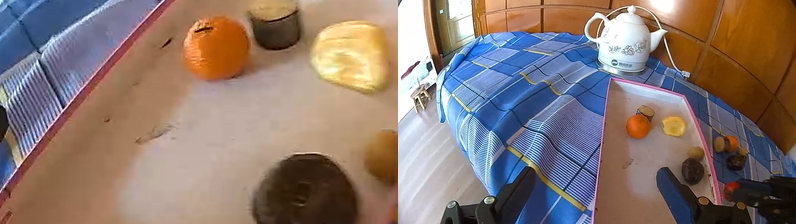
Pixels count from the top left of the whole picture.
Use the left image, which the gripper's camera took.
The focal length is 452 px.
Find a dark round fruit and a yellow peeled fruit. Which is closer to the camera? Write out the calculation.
Dark round fruit: pixel (304, 210), depth ~ 19.1 cm
Yellow peeled fruit: pixel (350, 56), depth ~ 24.1 cm
Comparison: 19.1 < 24.1
Closer: dark round fruit
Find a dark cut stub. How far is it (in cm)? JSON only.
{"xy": [275, 19], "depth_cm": 26.4}
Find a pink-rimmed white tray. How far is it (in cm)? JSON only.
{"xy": [53, 157], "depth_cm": 25.4}
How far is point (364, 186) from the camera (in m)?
0.217
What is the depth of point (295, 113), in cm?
25.2
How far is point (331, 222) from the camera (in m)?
0.188
